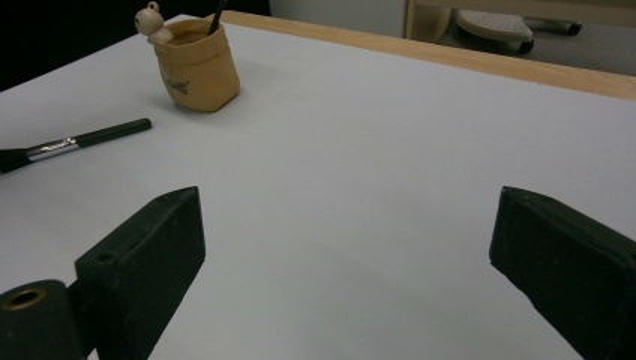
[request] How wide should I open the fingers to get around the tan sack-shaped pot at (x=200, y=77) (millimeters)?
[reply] Around 77 millimeters across.
